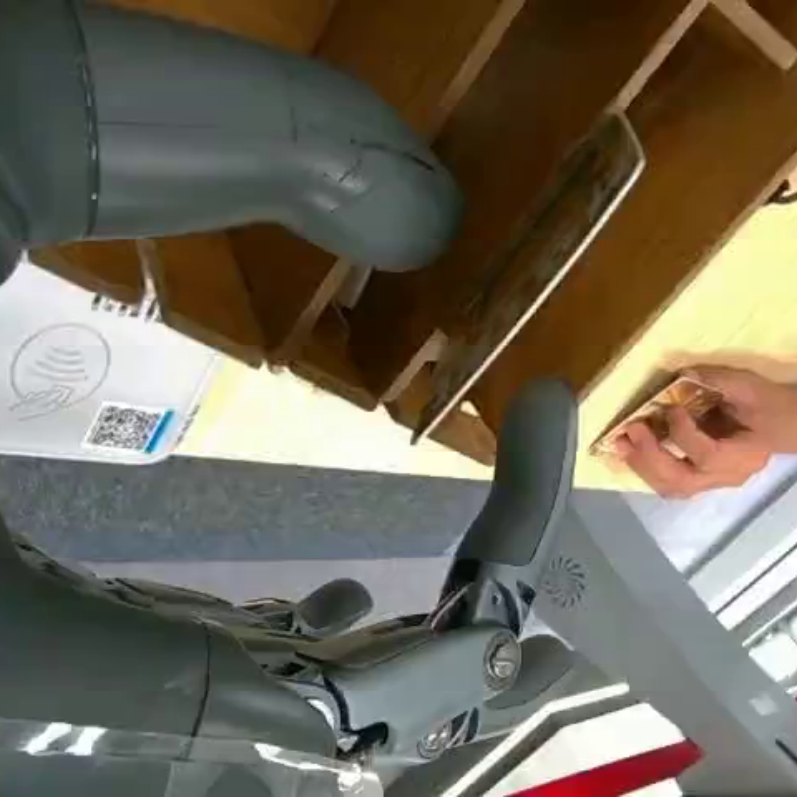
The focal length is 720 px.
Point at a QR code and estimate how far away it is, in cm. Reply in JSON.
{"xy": [128, 427], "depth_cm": 25.4}
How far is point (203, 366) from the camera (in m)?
0.255
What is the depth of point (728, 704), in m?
1.079
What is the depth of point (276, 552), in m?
1.867
